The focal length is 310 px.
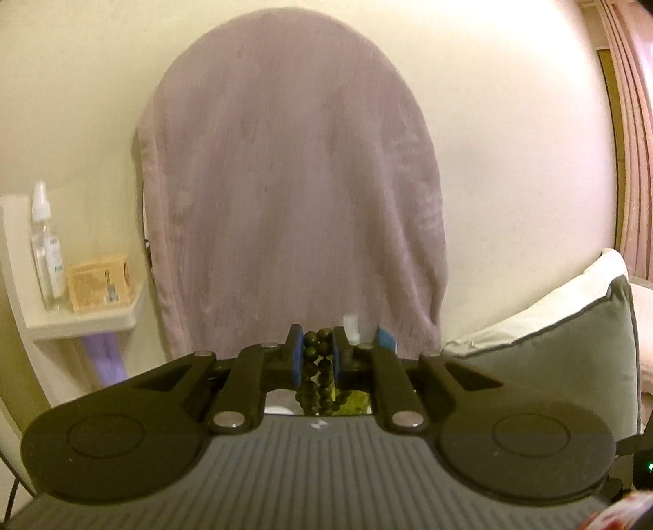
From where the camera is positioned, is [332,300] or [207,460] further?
[332,300]

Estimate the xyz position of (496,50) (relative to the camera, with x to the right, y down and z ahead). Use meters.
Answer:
(0.401, -0.467, 0.477)

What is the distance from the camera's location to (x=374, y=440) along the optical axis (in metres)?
0.053

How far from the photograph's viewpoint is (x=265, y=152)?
31.7 cm

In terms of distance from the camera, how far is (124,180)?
0.869ft

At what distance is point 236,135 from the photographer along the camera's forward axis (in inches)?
11.78

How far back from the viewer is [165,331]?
0.311m

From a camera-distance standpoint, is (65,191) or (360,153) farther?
(360,153)

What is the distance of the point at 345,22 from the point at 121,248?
0.403 m

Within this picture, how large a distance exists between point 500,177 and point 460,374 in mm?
623

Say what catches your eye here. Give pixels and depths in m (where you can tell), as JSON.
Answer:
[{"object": "dark beaded necklace", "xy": [317, 367]}, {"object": "mauve towel", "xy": [294, 184], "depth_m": 0.338}]

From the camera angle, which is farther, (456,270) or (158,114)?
(456,270)

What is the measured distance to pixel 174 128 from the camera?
26.9 cm

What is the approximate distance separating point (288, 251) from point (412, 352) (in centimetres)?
28.2

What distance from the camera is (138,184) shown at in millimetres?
271

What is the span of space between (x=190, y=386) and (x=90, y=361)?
0.873 ft

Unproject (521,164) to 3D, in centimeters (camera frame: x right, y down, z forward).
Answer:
(48.0, -21.9, 58.0)

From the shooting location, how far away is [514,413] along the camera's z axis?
0.173 feet
